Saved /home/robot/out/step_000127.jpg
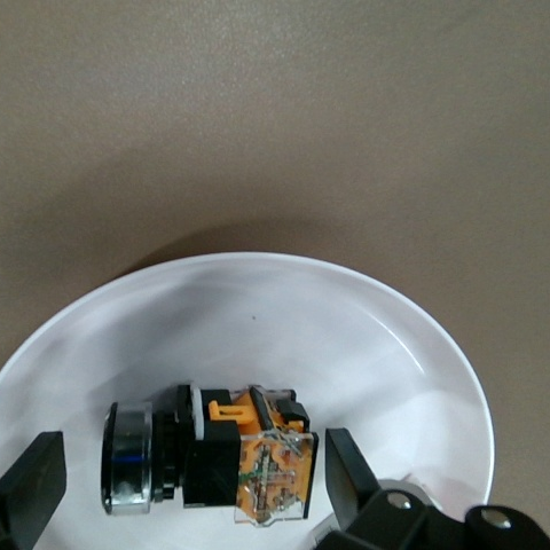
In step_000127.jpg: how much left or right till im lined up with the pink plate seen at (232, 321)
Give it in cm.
1.4 centimeters to the right.
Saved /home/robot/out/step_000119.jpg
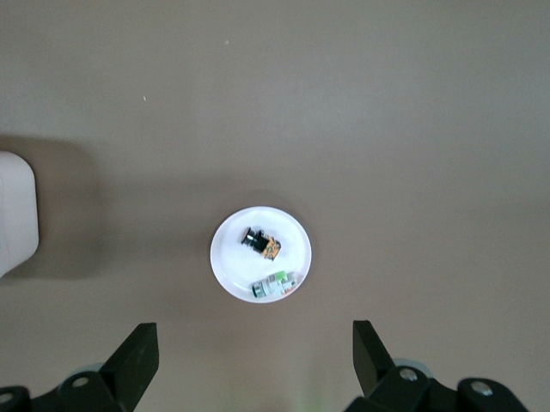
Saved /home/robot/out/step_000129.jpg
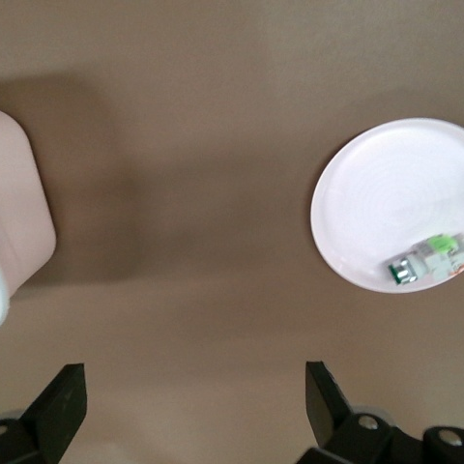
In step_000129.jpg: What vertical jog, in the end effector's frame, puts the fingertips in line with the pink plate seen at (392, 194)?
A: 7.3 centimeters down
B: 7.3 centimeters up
B
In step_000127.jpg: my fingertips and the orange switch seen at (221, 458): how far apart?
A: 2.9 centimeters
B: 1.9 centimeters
A
